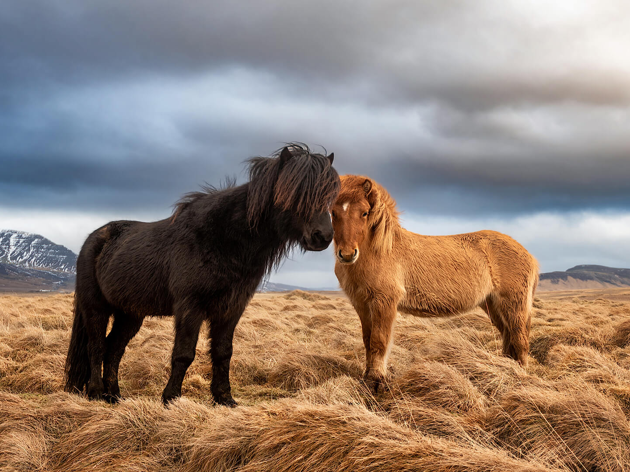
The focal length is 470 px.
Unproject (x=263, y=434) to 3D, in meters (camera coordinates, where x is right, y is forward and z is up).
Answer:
(-0.34, 3.15, -1.32)

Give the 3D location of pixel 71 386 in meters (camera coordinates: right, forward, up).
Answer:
(-2.86, 5.57, -1.77)

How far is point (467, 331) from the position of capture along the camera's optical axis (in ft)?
31.0

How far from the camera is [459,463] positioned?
2.56 m

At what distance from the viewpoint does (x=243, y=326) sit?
10.00 metres

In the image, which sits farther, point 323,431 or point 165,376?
point 165,376

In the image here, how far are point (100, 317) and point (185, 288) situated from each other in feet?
5.81

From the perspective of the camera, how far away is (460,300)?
19.0 feet

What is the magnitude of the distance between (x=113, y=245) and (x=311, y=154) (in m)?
2.60

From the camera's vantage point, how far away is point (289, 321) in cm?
1198

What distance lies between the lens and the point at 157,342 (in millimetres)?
8098

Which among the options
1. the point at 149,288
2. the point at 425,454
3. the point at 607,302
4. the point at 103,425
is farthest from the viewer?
the point at 607,302

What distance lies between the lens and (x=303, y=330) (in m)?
10.9

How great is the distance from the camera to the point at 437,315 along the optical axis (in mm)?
5869

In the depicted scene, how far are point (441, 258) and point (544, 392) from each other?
234cm

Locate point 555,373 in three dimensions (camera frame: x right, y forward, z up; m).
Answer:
(2.97, 5.86, -1.70)

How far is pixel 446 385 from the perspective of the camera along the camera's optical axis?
4.37 metres

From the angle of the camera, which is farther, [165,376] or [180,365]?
[165,376]

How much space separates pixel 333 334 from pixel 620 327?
5.44m

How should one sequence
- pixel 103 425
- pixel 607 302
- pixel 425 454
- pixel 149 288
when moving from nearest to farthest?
1. pixel 425 454
2. pixel 103 425
3. pixel 149 288
4. pixel 607 302

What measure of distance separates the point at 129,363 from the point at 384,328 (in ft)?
12.9

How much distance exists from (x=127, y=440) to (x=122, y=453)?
0.50 ft

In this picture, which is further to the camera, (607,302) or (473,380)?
(607,302)
